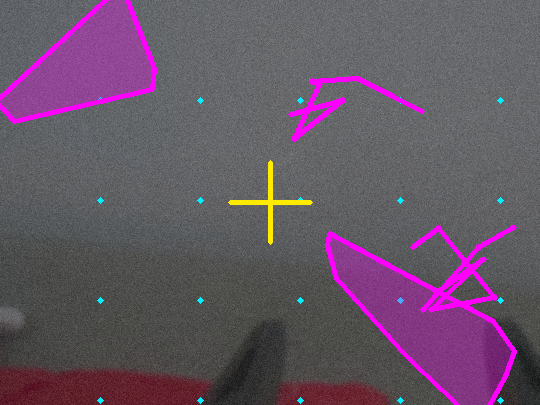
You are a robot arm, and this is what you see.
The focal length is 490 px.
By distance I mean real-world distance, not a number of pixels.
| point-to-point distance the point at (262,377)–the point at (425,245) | 55.7 cm |
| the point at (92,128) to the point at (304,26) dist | 29.7 cm |
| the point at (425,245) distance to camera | 60.8 cm |
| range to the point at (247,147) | 61.5 cm |
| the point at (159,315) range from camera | 40.5 cm |
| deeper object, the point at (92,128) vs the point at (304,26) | the point at (92,128) |
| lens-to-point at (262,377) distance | 8.9 cm |
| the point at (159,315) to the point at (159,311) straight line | 0.6 cm |
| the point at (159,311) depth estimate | 41.0 cm |
